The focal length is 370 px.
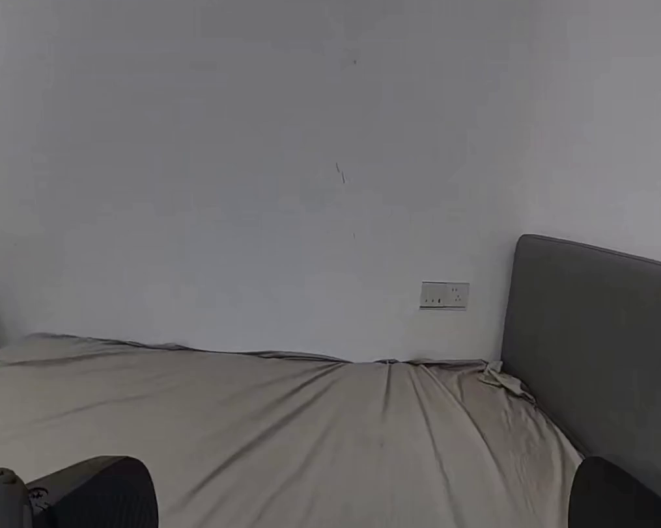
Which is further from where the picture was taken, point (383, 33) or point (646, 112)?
point (383, 33)

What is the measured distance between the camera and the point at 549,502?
0.57m

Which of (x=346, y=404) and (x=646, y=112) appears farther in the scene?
(x=346, y=404)

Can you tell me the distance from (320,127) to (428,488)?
108.2cm

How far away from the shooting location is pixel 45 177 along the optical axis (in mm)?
1186

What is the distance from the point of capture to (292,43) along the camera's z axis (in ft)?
3.69

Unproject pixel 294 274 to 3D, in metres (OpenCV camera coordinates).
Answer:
(-0.123, 0.036, 1.265)

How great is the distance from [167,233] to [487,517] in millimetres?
1257

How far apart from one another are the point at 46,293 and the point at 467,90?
1810 millimetres

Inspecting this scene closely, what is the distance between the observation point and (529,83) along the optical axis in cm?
113.8

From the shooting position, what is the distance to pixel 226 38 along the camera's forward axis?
3.673ft

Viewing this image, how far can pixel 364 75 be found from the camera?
1.15m

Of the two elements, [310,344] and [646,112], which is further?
[310,344]

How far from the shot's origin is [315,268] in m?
1.26

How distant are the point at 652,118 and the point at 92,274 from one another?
1831 millimetres

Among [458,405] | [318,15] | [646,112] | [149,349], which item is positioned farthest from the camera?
[149,349]

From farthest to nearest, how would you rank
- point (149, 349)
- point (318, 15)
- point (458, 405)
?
1. point (149, 349)
2. point (318, 15)
3. point (458, 405)

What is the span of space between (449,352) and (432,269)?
33.4cm

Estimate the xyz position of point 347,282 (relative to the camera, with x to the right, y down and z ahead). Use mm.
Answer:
(58, 63, 1271)

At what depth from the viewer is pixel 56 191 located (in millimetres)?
1198

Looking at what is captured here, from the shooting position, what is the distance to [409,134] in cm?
118.2

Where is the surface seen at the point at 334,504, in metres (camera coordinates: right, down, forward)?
(0.000, 0.461, 0.615)

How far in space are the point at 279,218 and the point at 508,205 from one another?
81.1cm
